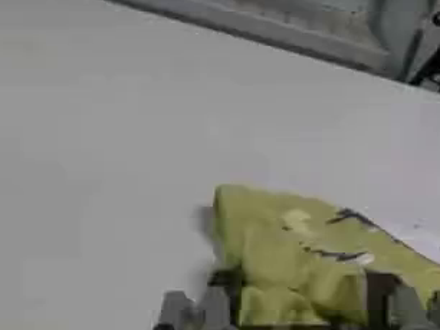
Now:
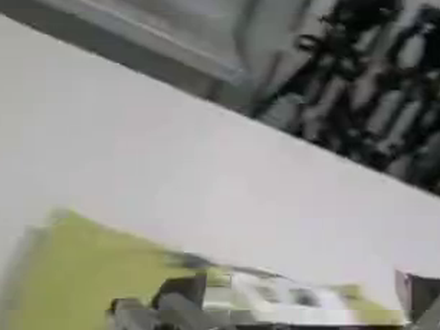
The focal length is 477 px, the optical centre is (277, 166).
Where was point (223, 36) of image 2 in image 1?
[359, 26]
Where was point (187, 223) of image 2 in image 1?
[353, 169]
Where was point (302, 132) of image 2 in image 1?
out of view
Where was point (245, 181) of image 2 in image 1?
[404, 136]
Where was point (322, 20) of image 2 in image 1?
out of view
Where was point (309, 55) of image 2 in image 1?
out of view
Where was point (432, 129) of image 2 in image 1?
out of view
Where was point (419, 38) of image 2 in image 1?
out of view
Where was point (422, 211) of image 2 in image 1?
out of view
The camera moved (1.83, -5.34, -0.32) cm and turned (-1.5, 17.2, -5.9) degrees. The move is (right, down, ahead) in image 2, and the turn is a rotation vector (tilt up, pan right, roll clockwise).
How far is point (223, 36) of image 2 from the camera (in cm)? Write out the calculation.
Match in image 1: (359, 26)
Lens distortion: small
Corrected for the turn = (359, 26) rotated by (1.5, -17.2, 5.9) degrees = (230, 16)
Shift in y = 16 - 36 = -20 px
Pixels from centre = 16 - 166 = -150 px
Depth = (focal length · move down - pixels from centre · move ahead) / shift = (477 · (-5.34) - (-150) · (-0.32)) / (-20) = (-2547.18 - 48) / (-20) = -2595.18 / (-20) = 129.8 cm
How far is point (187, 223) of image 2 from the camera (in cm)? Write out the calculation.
Match in image 1: (353, 169)
Lens distortion: small
Corrected for the turn = (353, 169) rotated by (1.5, -17.2, 5.9) degrees = (209, 157)
Shift in y = 157 - 223 = -66 px
Pixels from centre = 157 - 166 = -9 px
Depth = (focal length · move down - pixels from centre · move ahead) / shift = (477 · (-5.34) - (-9) · (-0.32)) / (-66) = (-2547.18 - 2.88) / (-66) = -2550.06 / (-66) = 38.6 cm
